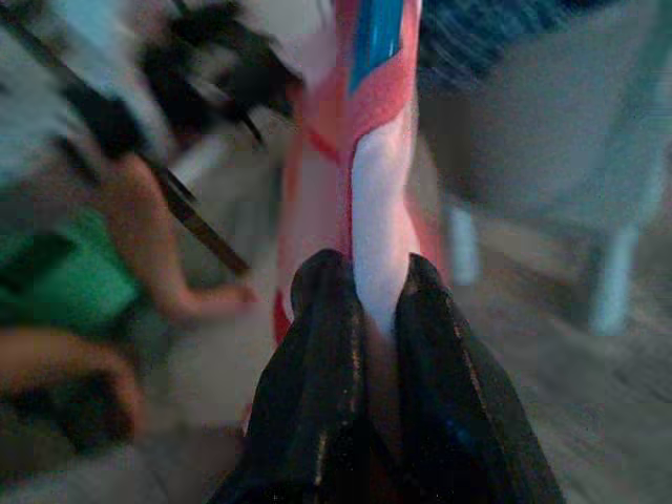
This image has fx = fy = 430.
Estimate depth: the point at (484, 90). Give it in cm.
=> roughly 40.0 centimeters
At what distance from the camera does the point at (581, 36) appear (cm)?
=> roughly 35.6 centimeters
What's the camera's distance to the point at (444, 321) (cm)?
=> roughly 6.7 centimeters
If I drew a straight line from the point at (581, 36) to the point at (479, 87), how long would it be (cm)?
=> roughly 8.8 centimeters
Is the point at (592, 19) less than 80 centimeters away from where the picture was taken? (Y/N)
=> Y
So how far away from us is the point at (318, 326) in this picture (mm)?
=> roughly 66 millimeters
